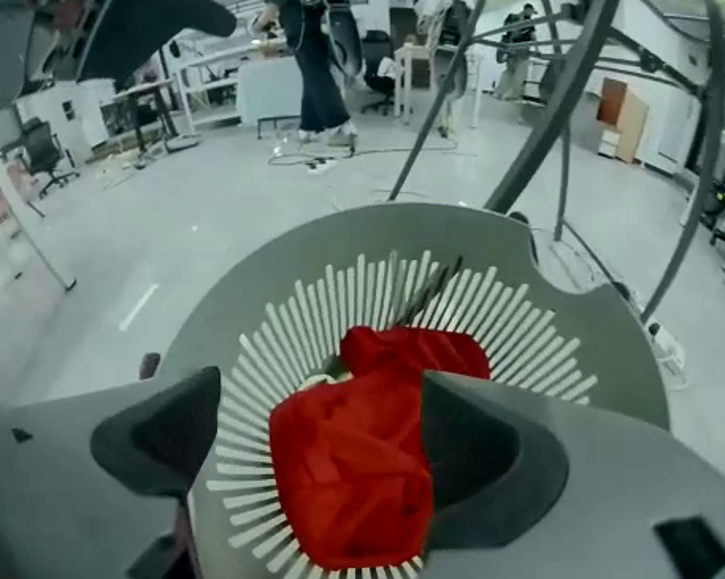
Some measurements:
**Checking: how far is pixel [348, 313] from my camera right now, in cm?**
31.9

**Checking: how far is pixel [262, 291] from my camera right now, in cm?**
19.4

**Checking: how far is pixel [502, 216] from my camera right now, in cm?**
23.2

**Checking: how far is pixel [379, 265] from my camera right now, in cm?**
28.9

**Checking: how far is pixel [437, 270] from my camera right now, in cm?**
29.9

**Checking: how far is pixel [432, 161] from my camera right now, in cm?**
125.3

